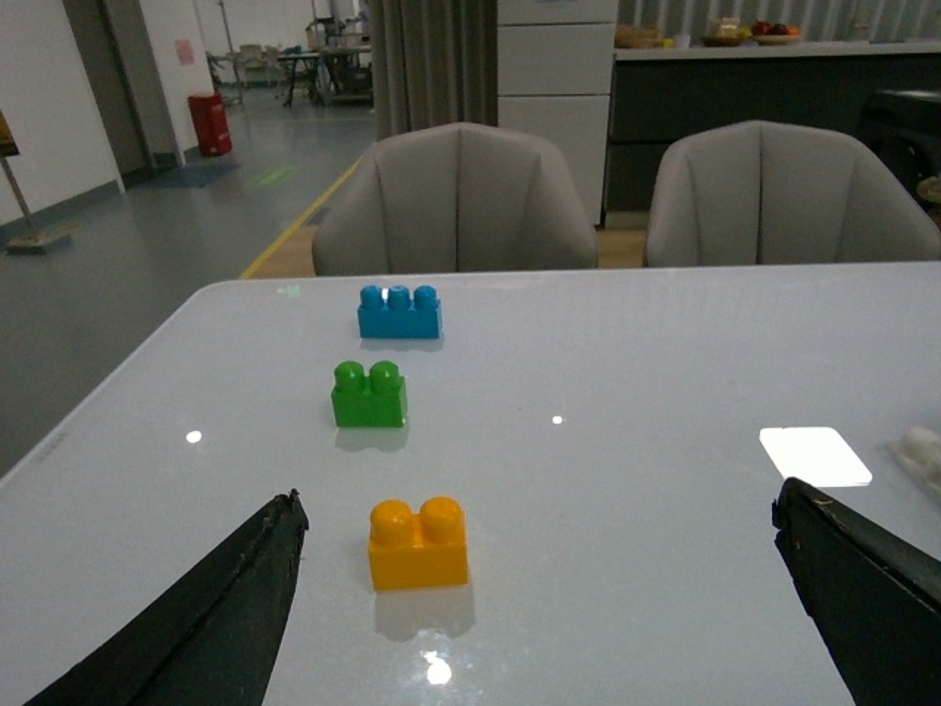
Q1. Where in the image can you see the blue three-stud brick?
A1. (x=397, y=311)

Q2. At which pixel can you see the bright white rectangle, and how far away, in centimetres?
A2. (x=815, y=456), 49 centimetres

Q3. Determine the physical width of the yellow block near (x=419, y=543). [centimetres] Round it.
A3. I'd estimate 6 centimetres.

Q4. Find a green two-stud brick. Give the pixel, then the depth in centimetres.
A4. (x=369, y=397), 53 centimetres

